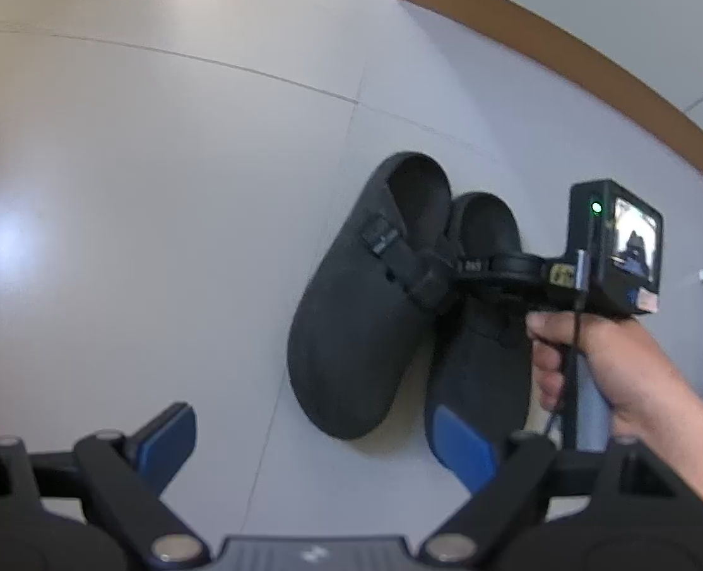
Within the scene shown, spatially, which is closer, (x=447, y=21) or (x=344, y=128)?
(x=344, y=128)

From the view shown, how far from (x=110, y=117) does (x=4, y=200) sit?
152mm

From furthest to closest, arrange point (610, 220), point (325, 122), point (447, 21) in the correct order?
1. point (447, 21)
2. point (325, 122)
3. point (610, 220)

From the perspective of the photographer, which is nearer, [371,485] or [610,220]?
[610,220]

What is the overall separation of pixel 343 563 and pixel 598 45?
2.420 feet

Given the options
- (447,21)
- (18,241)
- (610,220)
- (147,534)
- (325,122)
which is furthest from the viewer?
(447,21)

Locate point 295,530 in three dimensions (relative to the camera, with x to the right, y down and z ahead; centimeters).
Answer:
(-5.1, 23.6, 40.5)

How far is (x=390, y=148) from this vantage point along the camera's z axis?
530mm

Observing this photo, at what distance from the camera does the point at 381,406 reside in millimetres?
401

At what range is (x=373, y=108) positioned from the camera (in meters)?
0.538

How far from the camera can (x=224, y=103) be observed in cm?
49.1

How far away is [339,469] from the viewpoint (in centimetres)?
43.0

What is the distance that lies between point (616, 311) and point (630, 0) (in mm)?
471

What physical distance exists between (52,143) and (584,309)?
54.3 centimetres

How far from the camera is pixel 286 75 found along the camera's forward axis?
51.9 cm

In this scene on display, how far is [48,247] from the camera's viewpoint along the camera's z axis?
40.4 centimetres

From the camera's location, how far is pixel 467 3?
0.573 metres

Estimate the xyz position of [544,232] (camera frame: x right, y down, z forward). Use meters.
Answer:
(0.249, -0.069, 0.563)

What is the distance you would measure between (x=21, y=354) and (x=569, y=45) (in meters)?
0.810

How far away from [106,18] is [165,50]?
0.371 feet

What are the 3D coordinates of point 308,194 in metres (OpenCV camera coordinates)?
(-0.045, -0.097, 0.489)

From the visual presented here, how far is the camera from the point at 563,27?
552 millimetres

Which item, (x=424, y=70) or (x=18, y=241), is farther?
(x=424, y=70)
